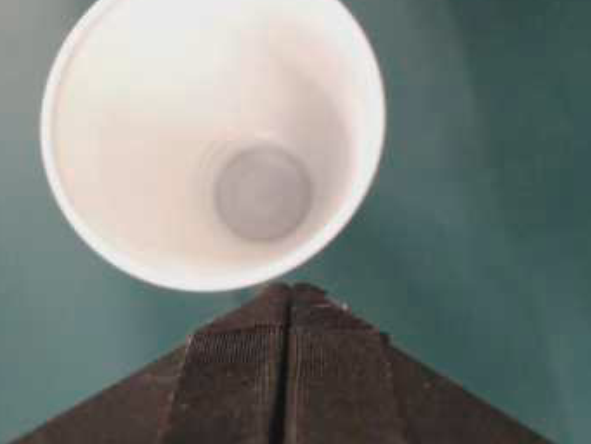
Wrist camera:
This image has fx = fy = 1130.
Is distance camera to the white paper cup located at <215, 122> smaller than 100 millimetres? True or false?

False.

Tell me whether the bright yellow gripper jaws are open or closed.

The jaws are dark, not yellow, and closed.

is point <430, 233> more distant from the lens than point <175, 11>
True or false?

True.

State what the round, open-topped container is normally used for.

It is normally used for holding drinks.

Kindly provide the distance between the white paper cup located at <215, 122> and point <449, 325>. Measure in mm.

87 millimetres.

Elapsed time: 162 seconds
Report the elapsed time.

The elapsed time is 162 seconds.

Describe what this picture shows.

A white cup, seen from above with its inside visible, is on a green surface just beyond the closed dark jaws of a gripper.

